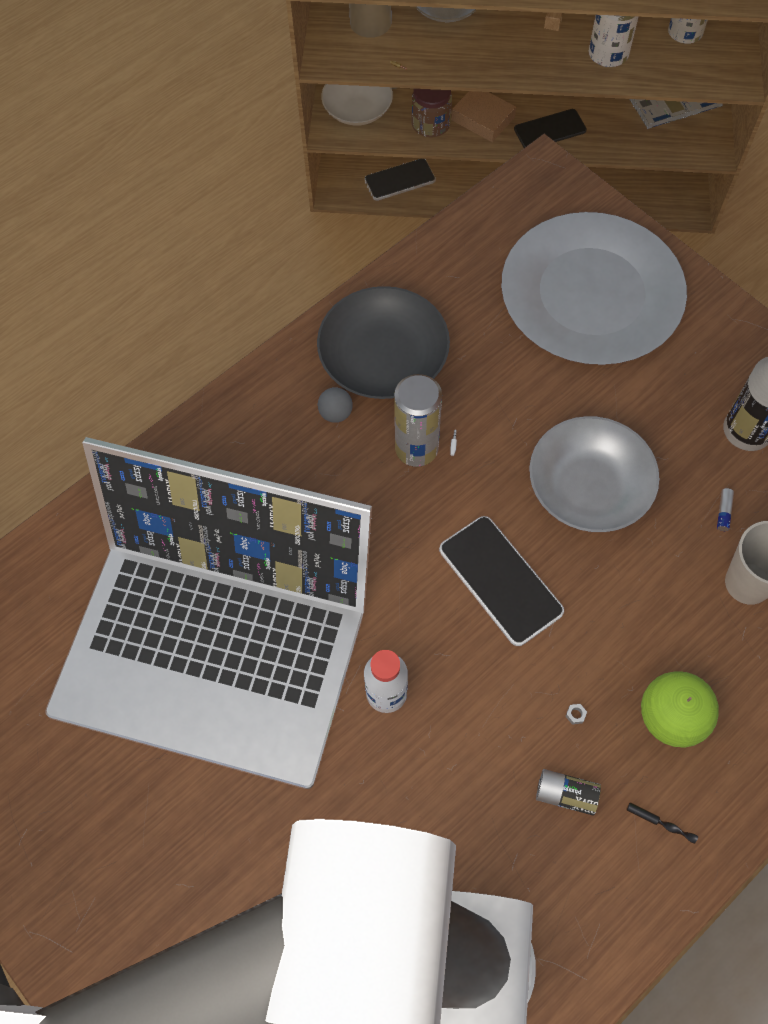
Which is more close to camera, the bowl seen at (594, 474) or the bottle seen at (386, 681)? The bottle.
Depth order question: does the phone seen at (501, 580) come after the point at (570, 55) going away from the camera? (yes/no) No.
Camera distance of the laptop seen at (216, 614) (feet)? 4.0 ft.
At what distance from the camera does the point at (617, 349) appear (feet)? 4.4 ft.
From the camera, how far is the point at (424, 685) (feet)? 3.9 ft.
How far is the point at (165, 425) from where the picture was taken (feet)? 4.3 ft.
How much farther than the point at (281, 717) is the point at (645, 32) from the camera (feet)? 3.0 ft.
